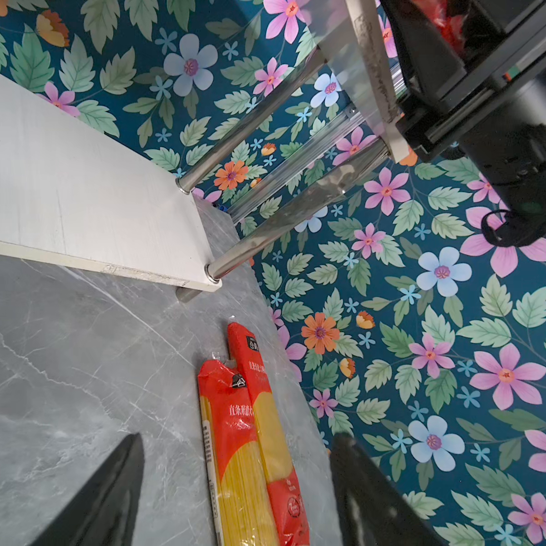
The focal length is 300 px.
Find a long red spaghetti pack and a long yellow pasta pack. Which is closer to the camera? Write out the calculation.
Long red spaghetti pack: at (284, 490), depth ≈ 39.7 cm
Long yellow pasta pack: at (235, 472), depth ≈ 35.4 cm
Depths: 35.4 < 39.7
Closer: long yellow pasta pack
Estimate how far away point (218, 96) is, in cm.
55.1
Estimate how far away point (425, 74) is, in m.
0.172
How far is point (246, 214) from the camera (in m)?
0.843
